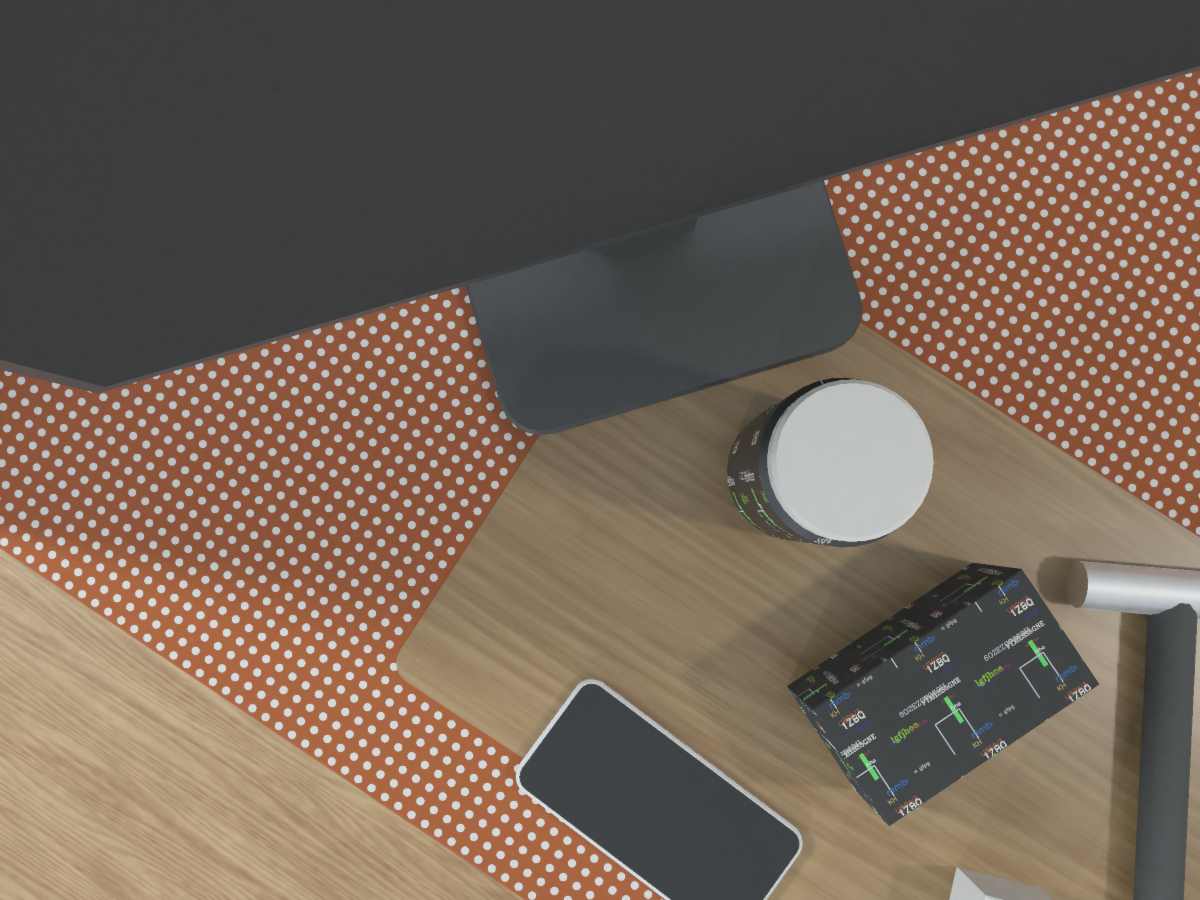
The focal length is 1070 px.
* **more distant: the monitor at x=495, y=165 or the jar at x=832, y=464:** the jar
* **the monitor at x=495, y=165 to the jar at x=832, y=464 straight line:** 20 cm
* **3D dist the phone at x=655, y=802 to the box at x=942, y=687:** 18 cm
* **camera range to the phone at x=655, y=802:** 61 cm
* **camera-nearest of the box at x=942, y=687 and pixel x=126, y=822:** the box at x=942, y=687
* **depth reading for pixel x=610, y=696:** 61 cm
